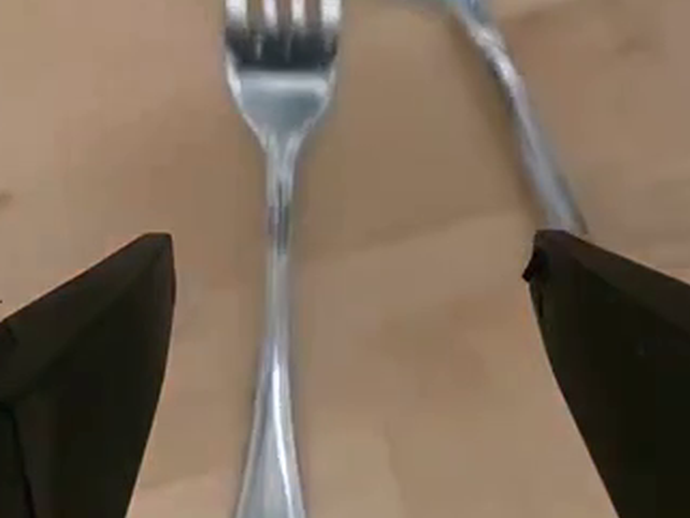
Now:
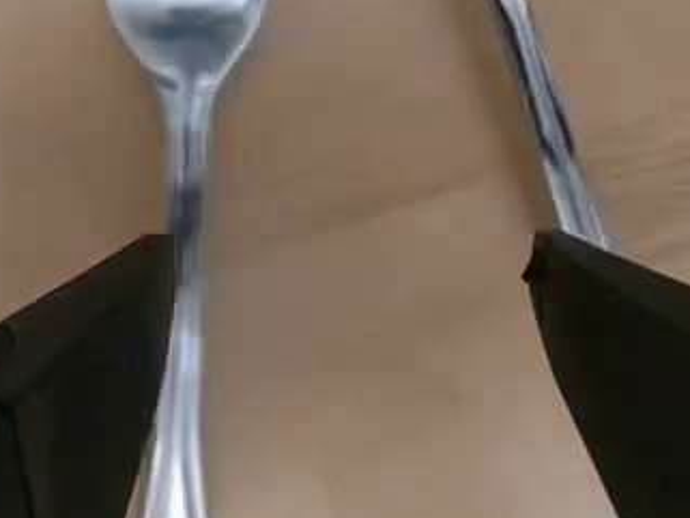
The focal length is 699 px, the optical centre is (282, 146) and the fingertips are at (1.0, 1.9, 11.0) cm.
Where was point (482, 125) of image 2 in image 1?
[494, 170]
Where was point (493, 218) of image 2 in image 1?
[507, 237]
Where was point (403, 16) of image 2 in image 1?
[430, 94]
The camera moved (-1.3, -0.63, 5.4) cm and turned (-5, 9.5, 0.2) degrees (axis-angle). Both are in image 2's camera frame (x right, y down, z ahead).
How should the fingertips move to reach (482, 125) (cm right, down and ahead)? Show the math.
Match in image 1: (494, 170)
Lens distortion: small
With the camera's turn undone = (494, 170) rotated by (5, -9.5, -0.2) degrees = (372, 109)
Shift in x = 372 − 482 = -110 px
Pixels from centre = 372 − 282 = 90 px
Depth = (focal length × move right − pixels from centre × move ahead) ÷ shift = (699 × (-1.3) − 90 × 5.4) ÷ (-110) = (-908.7 − 486) ÷ (-110) = -1394.7 ÷ (-110) = 12.7 cm
Right of the camera = (x − centre x) × depth ÷ focal length = (482 − 282) × 12.7 ÷ 699 = 3.6 cm
Down from the camera = (y − centre y) × depth ÷ focal length = (125 − 146) × 12.7 ÷ 699 = -0.4 cm
From the fingertips = (right, down, depth) − fingertips = (3.6, -0.4, 12.7) − (1.0, 1.9, 11.0) = (2.6, -2.3, 1.7) cm
If I closed now, would that point be between the fingertips? no
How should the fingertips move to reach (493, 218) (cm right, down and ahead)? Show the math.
Match in image 1: (507, 237)
Lens distortion: small
With the camera's turn undone = (507, 237) rotated by (5, -9.5, -0.2) degrees = (383, 173)
Shift in x = 383 − 493 = -110 px
Pixels from centre = 383 − 282 = 101 px
Depth = (focal length × move right − pixels from centre × move ahead) ÷ shift = (699 × (-1.3) − 101 × 5.4) ÷ (-110) = (-908.7 − 545.4) ÷ (-110) = -1454.1 ÷ (-110) = 13.2 cm
Right of the camera = (x − centre x) × depth ÷ focal length = (493 − 282) × 13.2 ÷ 699 = 4.0 cm
Down from the camera = (y − centre y) × depth ÷ focal length = (218 − 146) × 13.2 ÷ 699 = 1.4 cm
From the fingertips = (right, down, depth) − fingertips = (4.0, 1.4, 13.2) − (1.0, 1.9, 11.0) = (3.0, -0.5, 2.2) cm
If I closed now, would that point be between the fingertips? no
